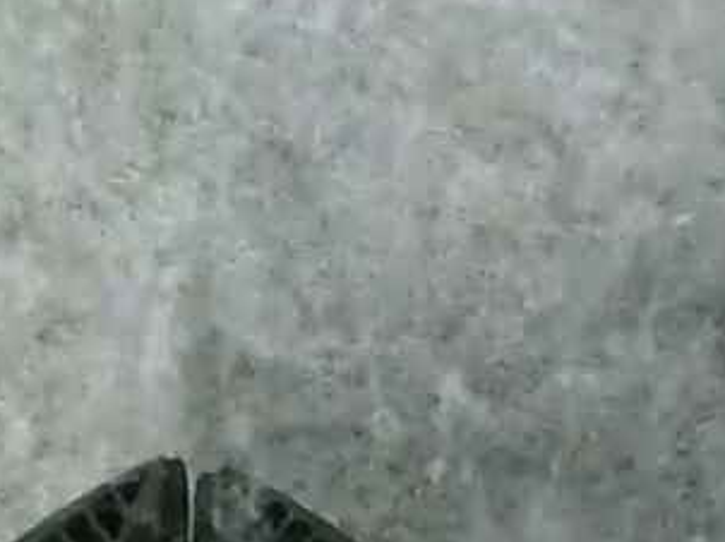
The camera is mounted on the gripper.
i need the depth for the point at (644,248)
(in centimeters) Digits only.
14.6
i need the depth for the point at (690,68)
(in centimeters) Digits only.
15.0
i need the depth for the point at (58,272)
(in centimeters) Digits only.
14.2
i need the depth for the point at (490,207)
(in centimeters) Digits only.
14.6
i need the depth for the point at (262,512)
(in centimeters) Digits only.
12.1
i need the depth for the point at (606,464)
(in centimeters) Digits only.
14.0
